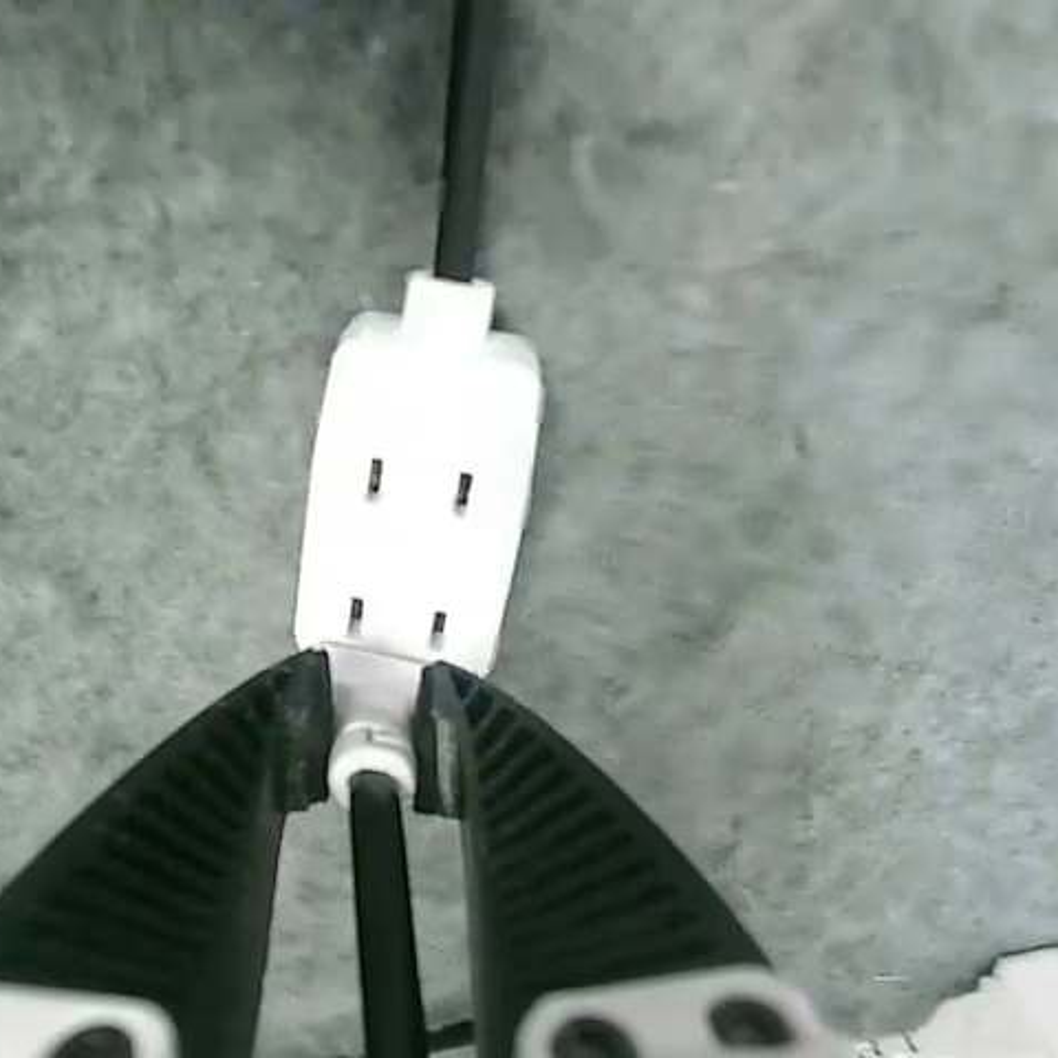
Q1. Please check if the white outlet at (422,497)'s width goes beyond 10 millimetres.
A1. yes

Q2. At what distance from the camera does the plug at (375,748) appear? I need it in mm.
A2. 117

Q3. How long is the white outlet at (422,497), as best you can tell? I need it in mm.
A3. 53

